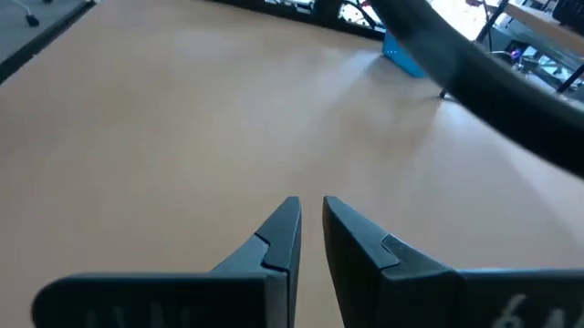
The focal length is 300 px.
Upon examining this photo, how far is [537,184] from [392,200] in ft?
0.722

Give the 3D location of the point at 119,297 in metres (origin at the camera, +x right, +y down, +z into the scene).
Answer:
(-0.020, 0.015, 0.033)

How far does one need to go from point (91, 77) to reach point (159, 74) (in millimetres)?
65

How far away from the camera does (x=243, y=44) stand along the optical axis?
44.0 centimetres

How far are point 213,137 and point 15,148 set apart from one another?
0.148 meters

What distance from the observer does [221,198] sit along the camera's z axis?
23.1 centimetres

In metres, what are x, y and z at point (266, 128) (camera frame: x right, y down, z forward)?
(-0.026, -0.037, 0.308)

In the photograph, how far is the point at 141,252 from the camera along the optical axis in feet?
0.609

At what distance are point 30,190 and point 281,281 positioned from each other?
0.760 feet

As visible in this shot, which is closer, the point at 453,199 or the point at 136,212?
the point at 136,212

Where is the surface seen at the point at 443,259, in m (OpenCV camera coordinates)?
(0.123, 0.077, 0.239)

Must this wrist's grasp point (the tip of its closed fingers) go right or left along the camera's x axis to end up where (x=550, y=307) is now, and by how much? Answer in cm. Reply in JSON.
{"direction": "right", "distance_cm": 2.1}

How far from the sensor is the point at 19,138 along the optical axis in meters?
0.227

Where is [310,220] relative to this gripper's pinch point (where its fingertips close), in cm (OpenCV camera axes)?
(0.4, 2.6, 12.6)

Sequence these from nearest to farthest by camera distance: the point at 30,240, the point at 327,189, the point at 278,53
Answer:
the point at 30,240, the point at 327,189, the point at 278,53

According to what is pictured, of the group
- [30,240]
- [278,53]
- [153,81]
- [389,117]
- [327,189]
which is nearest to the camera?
[30,240]

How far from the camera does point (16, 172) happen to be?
20.6cm

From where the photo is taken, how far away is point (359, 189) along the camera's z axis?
27.6 centimetres

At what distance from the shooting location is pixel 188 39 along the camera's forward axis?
409 mm

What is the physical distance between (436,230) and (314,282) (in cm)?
13.0

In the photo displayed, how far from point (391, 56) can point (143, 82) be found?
411 millimetres

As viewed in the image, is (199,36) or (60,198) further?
(199,36)

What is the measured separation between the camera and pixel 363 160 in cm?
30.7

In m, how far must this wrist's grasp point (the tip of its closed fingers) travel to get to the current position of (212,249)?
0.117

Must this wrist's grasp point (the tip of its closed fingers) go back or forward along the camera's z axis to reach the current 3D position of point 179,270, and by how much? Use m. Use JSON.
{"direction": "forward", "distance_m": 0.075}

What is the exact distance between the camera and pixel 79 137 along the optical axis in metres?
0.241

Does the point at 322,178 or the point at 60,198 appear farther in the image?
the point at 322,178
